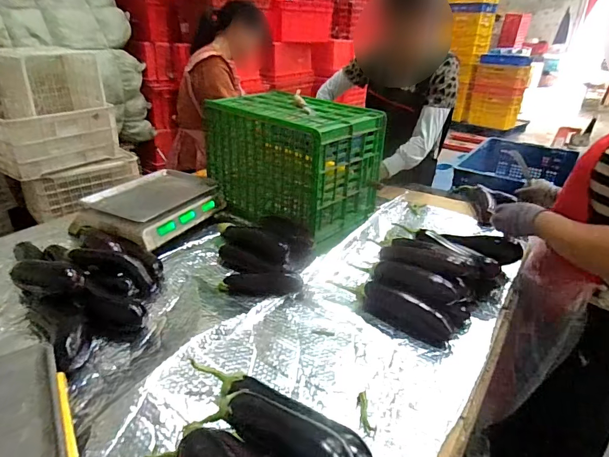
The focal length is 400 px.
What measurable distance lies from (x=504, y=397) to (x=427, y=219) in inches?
21.89

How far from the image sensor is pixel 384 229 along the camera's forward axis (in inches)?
46.34

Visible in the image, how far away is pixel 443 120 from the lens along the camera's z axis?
1.470 metres

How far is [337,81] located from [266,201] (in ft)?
2.561

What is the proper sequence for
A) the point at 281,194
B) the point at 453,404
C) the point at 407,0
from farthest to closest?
1. the point at 407,0
2. the point at 281,194
3. the point at 453,404

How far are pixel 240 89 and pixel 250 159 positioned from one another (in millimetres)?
650

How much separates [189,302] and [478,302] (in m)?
0.637

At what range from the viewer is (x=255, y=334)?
0.791 metres

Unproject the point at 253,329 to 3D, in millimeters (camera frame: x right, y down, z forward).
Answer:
(-104, 204, 805)

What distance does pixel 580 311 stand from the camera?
821mm

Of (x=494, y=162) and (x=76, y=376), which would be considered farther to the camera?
(x=494, y=162)

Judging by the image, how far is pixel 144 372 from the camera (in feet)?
2.236

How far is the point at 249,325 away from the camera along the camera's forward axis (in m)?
0.812

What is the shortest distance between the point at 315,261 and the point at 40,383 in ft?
2.033

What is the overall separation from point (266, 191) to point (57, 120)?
179.3cm

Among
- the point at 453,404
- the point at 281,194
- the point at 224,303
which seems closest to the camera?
the point at 453,404

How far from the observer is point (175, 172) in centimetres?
134.3

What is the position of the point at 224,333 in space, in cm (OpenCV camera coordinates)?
(-15.5, 20.5, 77.7)

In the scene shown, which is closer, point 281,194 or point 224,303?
point 224,303

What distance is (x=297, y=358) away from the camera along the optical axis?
73.7 centimetres

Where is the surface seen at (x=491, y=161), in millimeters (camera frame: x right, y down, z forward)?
(836, -300, 1782)

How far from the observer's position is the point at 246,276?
96.2 centimetres

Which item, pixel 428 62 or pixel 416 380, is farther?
pixel 428 62
